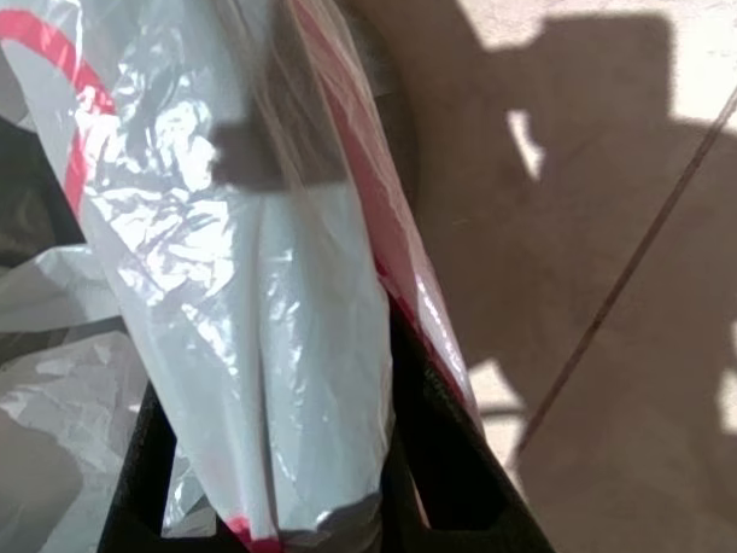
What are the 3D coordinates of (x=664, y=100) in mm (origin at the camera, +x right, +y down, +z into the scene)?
(109, -66, 323)

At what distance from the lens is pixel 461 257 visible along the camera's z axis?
35.0 centimetres

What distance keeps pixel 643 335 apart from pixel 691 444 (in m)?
0.048

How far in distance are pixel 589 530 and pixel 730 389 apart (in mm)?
81

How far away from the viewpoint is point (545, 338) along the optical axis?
0.345 meters

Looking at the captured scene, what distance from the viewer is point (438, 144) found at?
1.138ft

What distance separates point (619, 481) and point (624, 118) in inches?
5.81

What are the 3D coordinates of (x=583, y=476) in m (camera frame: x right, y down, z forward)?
(0.089, 0.085, 0.347)

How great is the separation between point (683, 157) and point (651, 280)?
1.89 inches

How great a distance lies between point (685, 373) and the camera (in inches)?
13.08

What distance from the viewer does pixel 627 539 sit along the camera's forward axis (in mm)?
343

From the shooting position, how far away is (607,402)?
0.342m

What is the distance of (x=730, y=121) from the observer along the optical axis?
31.9 cm

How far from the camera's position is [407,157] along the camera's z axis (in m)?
0.348

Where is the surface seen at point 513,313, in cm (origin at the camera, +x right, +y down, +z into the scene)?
(5.9, 1.6, 34.7)

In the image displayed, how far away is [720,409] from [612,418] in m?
0.039

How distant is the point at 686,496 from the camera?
0.338 meters

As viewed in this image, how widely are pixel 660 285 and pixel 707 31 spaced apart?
95 mm
